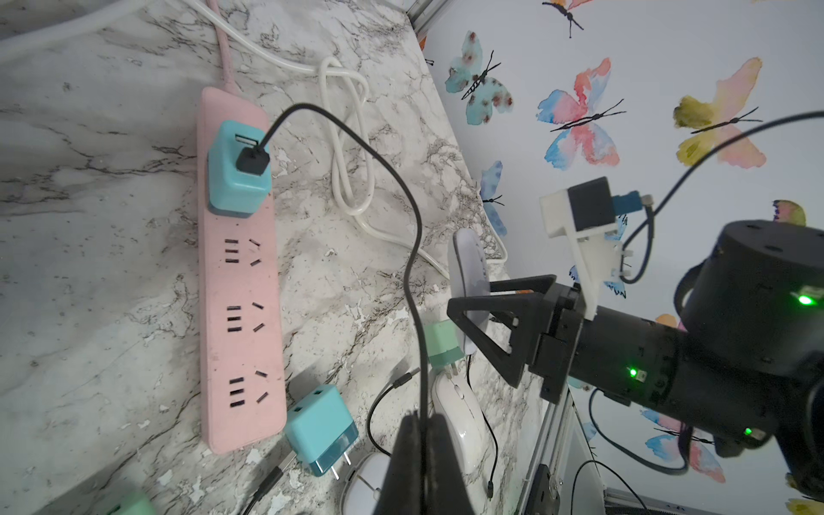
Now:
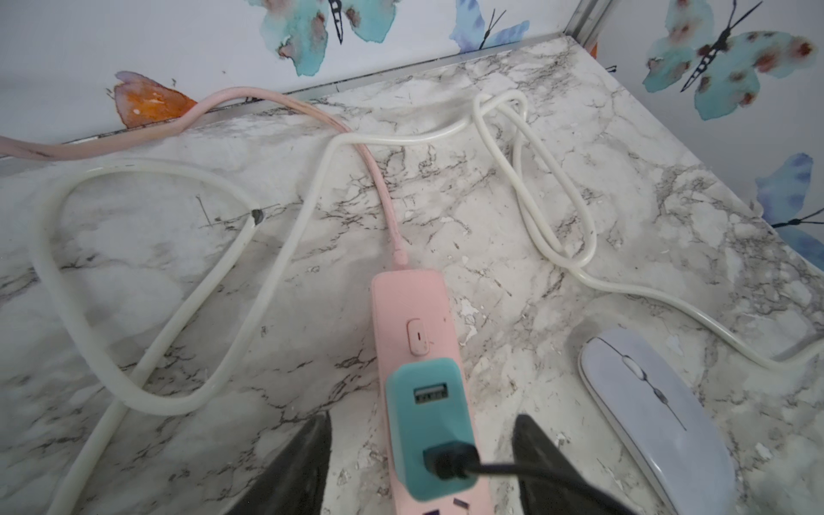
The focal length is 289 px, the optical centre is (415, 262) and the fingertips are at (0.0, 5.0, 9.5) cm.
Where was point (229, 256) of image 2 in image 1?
out of view
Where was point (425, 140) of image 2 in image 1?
[271, 18]
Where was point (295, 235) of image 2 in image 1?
[108, 14]
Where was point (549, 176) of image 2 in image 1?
[366, 102]
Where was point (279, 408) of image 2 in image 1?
[85, 156]
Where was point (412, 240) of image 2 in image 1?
[244, 88]
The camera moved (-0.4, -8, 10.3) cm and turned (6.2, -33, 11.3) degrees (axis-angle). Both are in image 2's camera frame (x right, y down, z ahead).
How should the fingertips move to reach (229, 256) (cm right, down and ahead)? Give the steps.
Match in image 1: out of view, so can't triangulate
Depth ≈ 17.4 cm
Right of the camera = (x - centre x) * depth / focal length = (229 - 415) * 17.4 / 289 = -11.2 cm
Down from the camera = (y - centre y) * depth / focal length = (256 - 262) * 17.4 / 289 = -0.4 cm
From the fingertips = (right, down, depth) - fingertips = (-11.2, -0.4, 17.4) - (0.0, 5.0, 9.5) = (-11.2, -5.4, 7.9) cm
Is that point where the fingertips would close? no
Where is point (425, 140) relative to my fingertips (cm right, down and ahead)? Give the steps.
Match in image 1: (271, 18)
Lens distortion: small, but non-square pixels can throw off triangulation
Depth ≈ 24.8 cm
Right of the camera ≈ 0.8 cm
Down from the camera ≈ -9.8 cm
From the fingertips = (right, down, depth) - fingertips = (0.8, -9.8, 24.8) - (0.0, 5.0, 9.5) = (0.8, -14.8, 15.3) cm
Is that point where the fingertips would close? no
